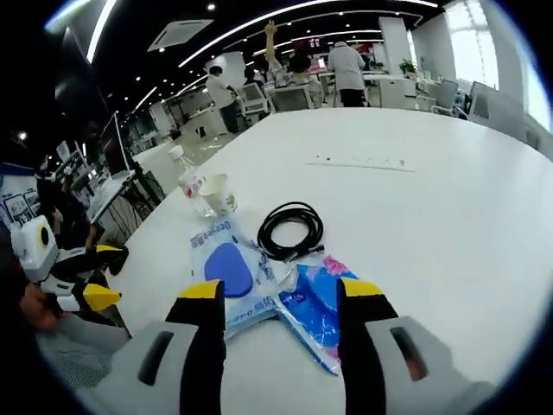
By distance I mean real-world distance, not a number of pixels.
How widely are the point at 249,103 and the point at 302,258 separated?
3.019 meters

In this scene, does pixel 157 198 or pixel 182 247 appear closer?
pixel 182 247

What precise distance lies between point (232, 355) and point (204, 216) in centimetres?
31.9

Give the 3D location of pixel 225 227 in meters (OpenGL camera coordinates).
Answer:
(-0.102, -0.044, -0.338)

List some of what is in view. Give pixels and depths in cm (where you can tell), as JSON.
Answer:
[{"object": "black cable coil", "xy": [289, 229]}, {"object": "worktop", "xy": [449, 216]}, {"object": "blue packet", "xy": [313, 307], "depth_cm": 18.8}]

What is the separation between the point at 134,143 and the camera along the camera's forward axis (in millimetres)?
4124

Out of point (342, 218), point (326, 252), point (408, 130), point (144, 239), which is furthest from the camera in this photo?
point (408, 130)

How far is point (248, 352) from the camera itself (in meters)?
0.172

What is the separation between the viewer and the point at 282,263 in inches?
10.52

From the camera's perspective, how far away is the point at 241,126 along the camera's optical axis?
11.659ft

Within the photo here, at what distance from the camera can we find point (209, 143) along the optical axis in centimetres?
385.2

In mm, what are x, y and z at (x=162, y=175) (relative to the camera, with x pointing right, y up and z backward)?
(-1286, 330, -1713)

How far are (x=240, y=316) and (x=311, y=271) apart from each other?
0.362 ft

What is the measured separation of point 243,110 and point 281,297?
10.457 ft

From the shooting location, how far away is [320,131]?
629 mm

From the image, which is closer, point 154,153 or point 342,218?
point 342,218

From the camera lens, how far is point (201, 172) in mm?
633

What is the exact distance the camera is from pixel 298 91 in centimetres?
145.3
